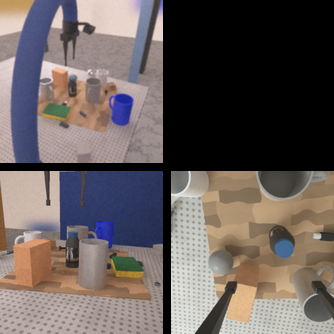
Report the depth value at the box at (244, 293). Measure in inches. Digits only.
11.2
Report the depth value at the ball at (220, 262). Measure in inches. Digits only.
12.4
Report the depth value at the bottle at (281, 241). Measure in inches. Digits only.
9.3
